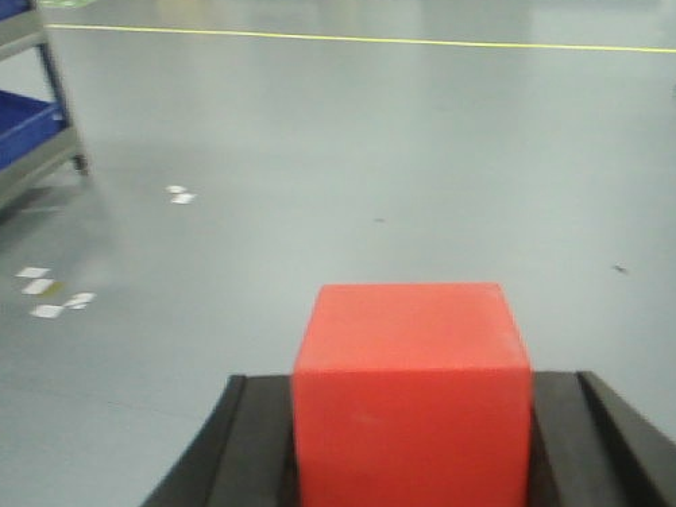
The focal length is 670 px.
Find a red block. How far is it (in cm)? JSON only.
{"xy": [412, 374], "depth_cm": 9.7}
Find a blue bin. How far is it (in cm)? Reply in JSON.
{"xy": [15, 124], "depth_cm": 209.4}
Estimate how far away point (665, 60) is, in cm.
319.6
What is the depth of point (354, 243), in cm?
190.9
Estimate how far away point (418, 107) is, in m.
2.783
